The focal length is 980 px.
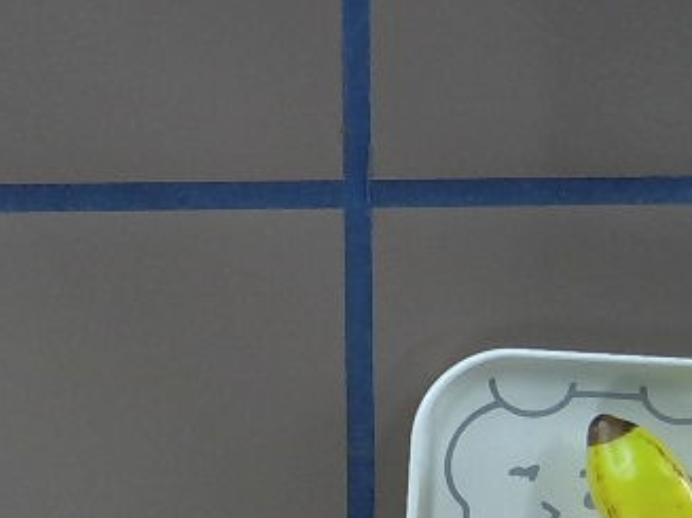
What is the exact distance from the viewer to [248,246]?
35.2 cm

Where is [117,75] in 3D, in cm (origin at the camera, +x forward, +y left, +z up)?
(35.0, 8.1, 6.5)

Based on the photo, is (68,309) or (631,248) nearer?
(68,309)

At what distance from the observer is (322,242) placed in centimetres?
35.5

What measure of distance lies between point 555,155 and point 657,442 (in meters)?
0.107

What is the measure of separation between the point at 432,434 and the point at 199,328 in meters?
0.091

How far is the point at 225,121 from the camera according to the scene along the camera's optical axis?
35.3 centimetres

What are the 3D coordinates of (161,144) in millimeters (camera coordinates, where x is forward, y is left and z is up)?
(351, 66, 41)

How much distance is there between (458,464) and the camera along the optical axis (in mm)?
354

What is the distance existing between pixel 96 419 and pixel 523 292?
0.161 m

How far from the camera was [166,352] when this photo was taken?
1.141 ft

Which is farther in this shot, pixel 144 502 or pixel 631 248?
pixel 631 248

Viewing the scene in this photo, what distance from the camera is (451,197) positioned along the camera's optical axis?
361mm

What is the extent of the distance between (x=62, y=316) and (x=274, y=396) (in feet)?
0.266

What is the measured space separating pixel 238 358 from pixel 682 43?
0.196 metres

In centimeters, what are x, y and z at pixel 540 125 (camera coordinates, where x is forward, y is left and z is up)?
(36.5, -6.9, 4.7)

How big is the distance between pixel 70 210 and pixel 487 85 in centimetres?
15.5

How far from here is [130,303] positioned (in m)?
0.347

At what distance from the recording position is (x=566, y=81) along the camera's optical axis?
0.367 metres

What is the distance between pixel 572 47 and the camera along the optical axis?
36.7 centimetres
